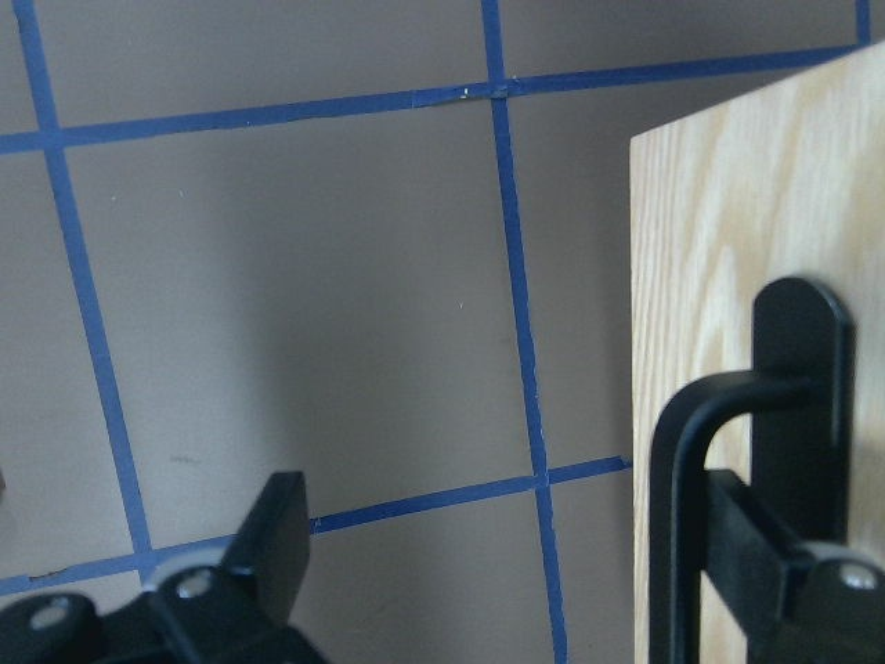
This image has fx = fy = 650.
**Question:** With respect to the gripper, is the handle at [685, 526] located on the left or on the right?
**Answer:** right

